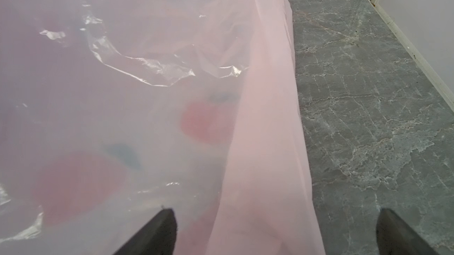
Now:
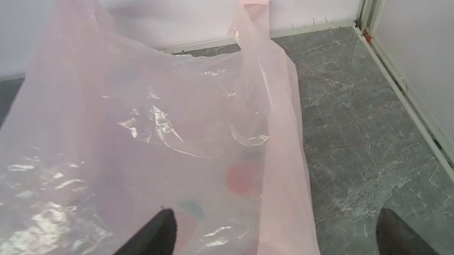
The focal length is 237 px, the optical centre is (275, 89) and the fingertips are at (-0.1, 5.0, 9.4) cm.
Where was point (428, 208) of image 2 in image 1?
out of view
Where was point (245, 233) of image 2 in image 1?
[200, 194]
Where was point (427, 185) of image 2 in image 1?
out of view
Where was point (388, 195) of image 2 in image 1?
[405, 160]
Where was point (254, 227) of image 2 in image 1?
[214, 186]
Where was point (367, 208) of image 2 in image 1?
[379, 173]
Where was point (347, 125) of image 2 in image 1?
[351, 77]
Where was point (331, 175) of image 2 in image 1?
[330, 130]
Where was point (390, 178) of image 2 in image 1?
[407, 139]
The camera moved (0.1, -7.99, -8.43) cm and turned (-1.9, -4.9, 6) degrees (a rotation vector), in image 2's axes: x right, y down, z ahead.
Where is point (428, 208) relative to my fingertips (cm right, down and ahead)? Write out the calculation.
Match in image 1: out of view, so can't triangulate
Depth ≈ 26.7 cm
Right of the camera ≈ 17.4 cm
Down from the camera ≈ 12.7 cm
From the fingertips = (right, down, depth) - fingertips = (17.4, 12.7, 26.7) - (-0.1, 5.0, 9.4) = (17.5, 7.7, 17.3) cm
Between the fingers? no
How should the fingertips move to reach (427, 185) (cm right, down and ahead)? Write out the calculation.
Match in image 1: out of view, so can't triangulate
Depth ≈ 28.2 cm
Right of the camera ≈ 18.2 cm
Down from the camera ≈ 10.7 cm
From the fingertips = (right, down, depth) - fingertips = (18.2, 10.7, 28.2) - (-0.1, 5.0, 9.4) = (18.3, 5.7, 18.8) cm
Between the fingers? no
